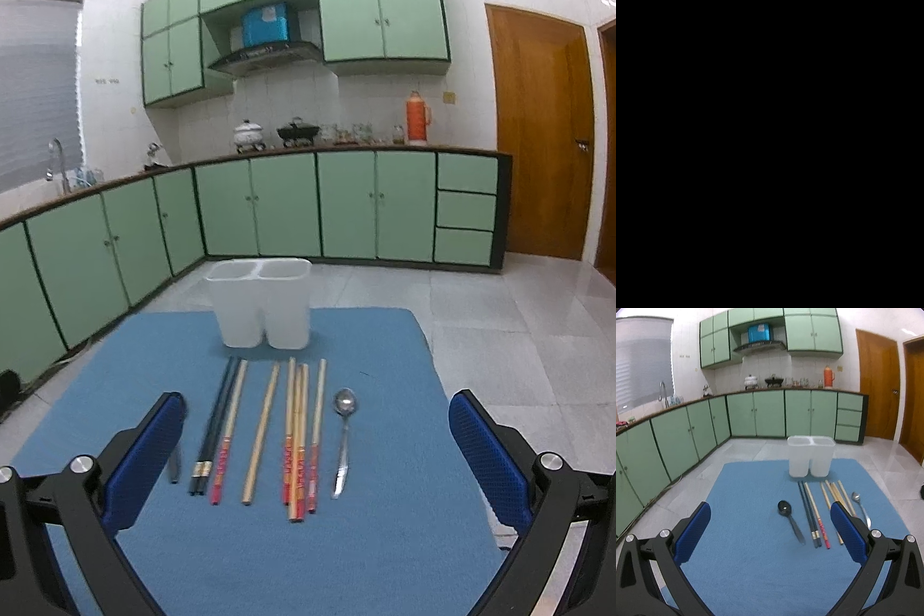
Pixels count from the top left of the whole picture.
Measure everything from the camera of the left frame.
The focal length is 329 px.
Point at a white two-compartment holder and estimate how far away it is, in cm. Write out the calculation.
Location: (261, 302)
Edge pixels: (211, 301), (309, 304)
Size in the image = √((309 - 211)² + (304 - 301)²) = 98 px
Real size ≈ 14.4 cm
Depth = focal length × real size / size in the image = 329 × 14.4 / 98 = 48.3 cm
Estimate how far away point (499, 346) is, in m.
1.242
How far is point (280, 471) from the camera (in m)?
0.301
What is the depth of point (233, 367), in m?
0.463
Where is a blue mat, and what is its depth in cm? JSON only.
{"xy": [371, 550], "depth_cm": 21.6}
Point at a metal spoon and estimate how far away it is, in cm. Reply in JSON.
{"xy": [345, 438], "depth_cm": 33.5}
